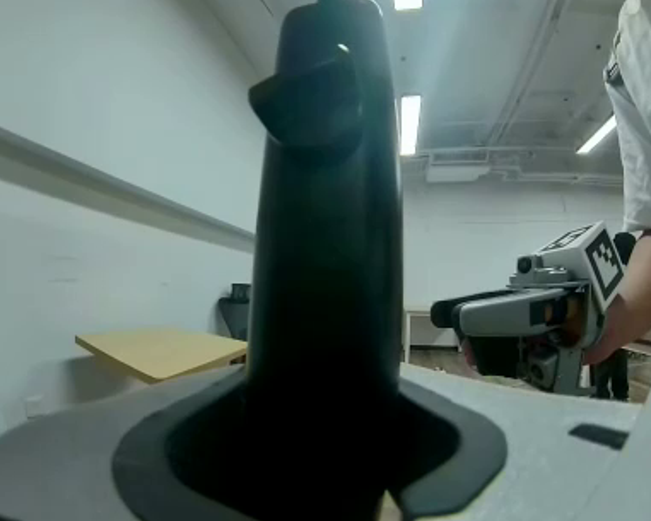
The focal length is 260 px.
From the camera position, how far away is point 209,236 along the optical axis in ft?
6.360

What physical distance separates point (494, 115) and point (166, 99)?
4.152 meters

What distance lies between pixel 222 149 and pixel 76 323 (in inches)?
64.93

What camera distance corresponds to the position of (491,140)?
3705mm

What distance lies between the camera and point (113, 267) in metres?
1.139

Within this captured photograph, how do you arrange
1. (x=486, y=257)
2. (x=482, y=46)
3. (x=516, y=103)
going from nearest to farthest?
(x=482, y=46) → (x=516, y=103) → (x=486, y=257)

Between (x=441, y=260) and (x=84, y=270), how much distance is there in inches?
190.78

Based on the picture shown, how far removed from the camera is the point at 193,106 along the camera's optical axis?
5.043ft

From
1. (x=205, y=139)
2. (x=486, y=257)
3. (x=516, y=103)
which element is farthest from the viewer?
(x=486, y=257)

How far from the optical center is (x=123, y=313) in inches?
47.65

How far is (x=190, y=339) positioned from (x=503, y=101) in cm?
441.0

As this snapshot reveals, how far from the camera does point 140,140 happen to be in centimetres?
117.6

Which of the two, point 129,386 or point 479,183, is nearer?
point 129,386

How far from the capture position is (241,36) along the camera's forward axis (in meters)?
1.825

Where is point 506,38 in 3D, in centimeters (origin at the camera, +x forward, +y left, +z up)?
(183.5, -194.5, 224.4)

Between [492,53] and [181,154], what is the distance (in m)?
3.294

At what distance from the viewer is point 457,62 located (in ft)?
7.518

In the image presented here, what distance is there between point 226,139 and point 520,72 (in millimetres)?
3465

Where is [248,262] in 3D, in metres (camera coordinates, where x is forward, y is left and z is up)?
(2.545, 0.777, -0.023)

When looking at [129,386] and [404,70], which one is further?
[404,70]

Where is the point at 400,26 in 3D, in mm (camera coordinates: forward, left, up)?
(1905, -778, 2247)

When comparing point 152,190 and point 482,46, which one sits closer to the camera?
point 152,190

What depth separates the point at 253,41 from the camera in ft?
6.246
